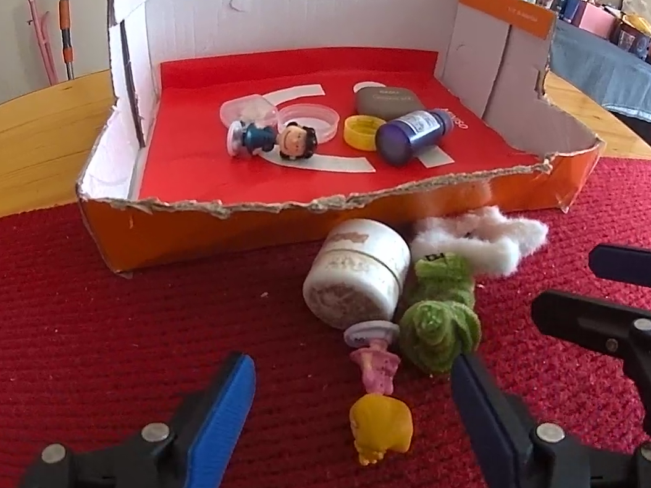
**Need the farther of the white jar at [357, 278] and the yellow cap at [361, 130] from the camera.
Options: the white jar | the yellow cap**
the yellow cap

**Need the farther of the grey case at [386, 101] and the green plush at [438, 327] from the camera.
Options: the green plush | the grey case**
the grey case

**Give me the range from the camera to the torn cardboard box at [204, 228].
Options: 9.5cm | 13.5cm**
13.5cm

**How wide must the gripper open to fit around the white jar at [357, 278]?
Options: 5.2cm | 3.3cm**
3.3cm

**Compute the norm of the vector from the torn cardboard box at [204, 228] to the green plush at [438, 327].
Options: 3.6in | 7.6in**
3.6in

